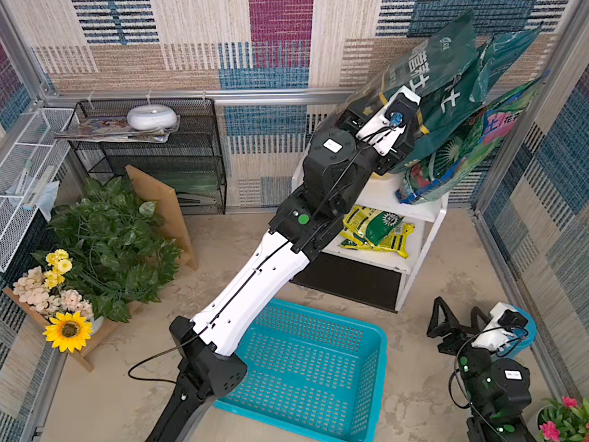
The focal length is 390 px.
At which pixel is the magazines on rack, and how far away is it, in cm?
(111, 128), 92.7 cm
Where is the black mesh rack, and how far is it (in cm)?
(191, 161), 112.9 cm
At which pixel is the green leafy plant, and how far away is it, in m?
(105, 233), 0.838 m
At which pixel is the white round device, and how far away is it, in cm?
(150, 116), 87.8 cm
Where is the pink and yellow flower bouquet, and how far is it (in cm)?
(39, 287), 75.7 cm
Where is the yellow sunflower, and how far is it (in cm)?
(68, 331), 71.7 cm
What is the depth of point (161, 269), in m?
0.913
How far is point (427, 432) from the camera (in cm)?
82.5
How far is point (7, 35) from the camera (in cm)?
81.8
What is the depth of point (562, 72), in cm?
90.3
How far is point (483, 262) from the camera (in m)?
1.108
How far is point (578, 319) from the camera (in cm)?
87.7
